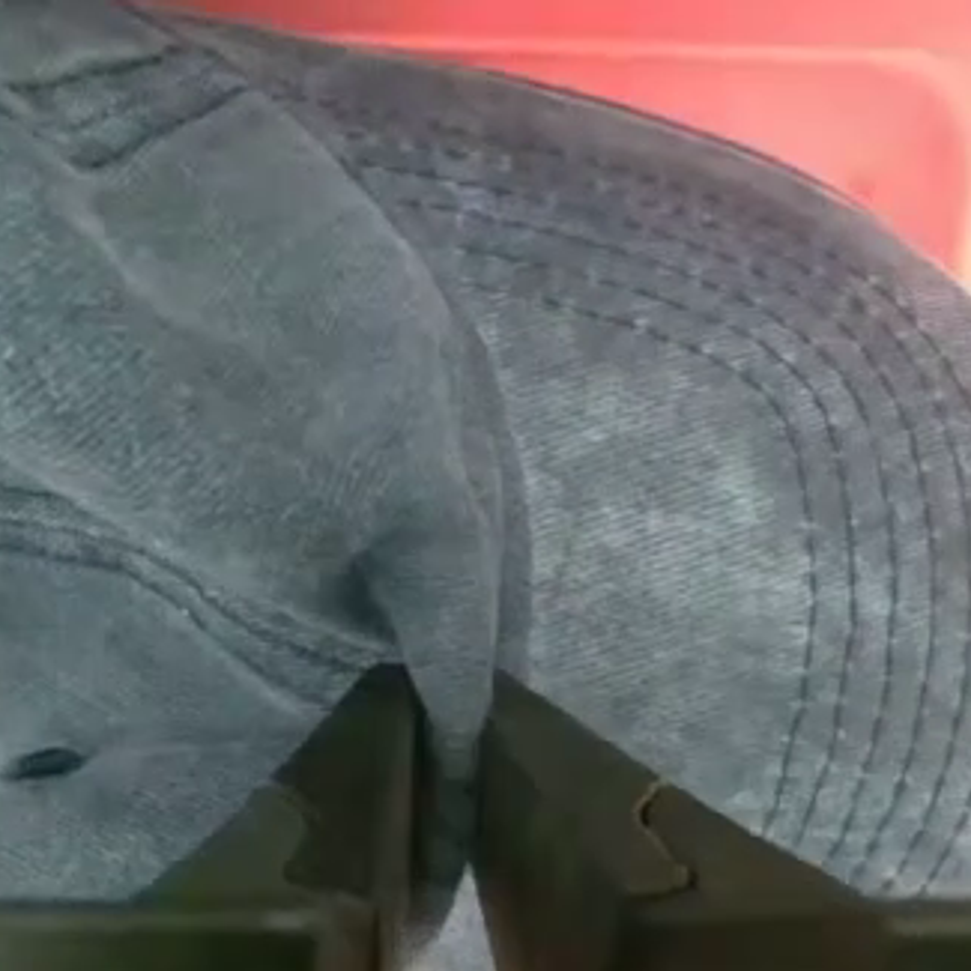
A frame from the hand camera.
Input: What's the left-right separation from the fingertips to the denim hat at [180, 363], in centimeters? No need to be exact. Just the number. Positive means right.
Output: -3
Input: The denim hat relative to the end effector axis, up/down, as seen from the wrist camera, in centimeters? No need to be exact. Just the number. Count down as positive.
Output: -4
